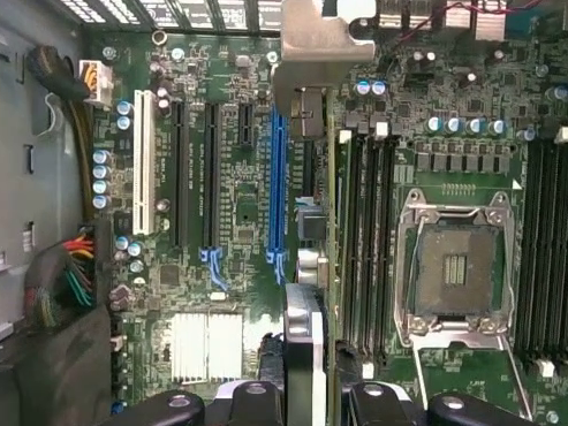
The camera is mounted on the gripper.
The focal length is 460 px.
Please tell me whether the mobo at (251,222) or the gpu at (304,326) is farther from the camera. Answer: the mobo
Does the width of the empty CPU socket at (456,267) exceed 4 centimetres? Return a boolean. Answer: true
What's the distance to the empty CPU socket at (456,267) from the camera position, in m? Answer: 0.292 metres
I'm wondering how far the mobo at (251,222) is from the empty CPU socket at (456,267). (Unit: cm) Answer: 13.5 centimetres
